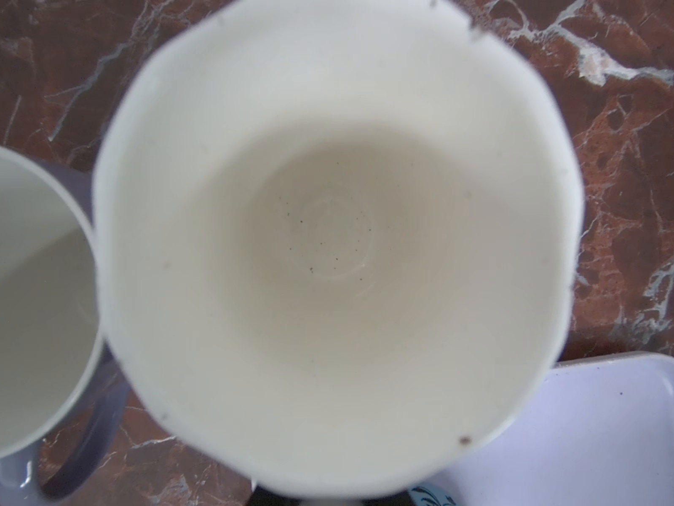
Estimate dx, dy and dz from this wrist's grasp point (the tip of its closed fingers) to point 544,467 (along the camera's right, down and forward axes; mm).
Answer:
(131, 75, 85)

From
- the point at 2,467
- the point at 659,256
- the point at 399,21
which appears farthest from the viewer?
the point at 659,256

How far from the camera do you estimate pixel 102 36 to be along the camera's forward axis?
0.534 feet

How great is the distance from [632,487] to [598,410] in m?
0.052

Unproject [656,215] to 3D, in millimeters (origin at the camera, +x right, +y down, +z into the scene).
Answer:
(204, -23, 184)

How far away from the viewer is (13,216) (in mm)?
119

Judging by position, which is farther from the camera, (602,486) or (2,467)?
(602,486)

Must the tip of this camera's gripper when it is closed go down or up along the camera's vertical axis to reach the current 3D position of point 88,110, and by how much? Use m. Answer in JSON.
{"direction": "up", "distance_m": 0.128}

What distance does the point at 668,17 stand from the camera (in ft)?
0.599

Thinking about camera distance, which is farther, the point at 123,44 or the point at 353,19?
the point at 123,44

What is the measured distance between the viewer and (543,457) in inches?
7.04

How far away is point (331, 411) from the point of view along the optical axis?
67 millimetres

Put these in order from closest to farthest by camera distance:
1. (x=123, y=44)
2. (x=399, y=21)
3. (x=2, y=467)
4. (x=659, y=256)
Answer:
(x=399, y=21)
(x=2, y=467)
(x=123, y=44)
(x=659, y=256)

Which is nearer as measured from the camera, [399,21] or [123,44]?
[399,21]

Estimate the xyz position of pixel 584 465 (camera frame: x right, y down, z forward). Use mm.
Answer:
(155, 124, 180)

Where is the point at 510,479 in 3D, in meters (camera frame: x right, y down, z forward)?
(0.108, 0.131, 0.178)

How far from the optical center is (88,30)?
0.162 metres

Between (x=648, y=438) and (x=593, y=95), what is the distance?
0.205 metres

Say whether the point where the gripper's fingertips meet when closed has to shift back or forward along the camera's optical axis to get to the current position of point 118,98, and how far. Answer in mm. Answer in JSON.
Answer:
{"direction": "forward", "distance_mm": 69}

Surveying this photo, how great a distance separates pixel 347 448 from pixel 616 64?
0.852 feet

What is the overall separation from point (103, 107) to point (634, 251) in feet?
1.105

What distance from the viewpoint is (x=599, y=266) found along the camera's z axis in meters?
0.182

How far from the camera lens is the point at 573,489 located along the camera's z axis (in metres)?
0.180

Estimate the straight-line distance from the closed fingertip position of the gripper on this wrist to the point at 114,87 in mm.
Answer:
203

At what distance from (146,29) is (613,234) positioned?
309 millimetres

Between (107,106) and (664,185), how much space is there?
13.66 inches

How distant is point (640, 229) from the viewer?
0.184m
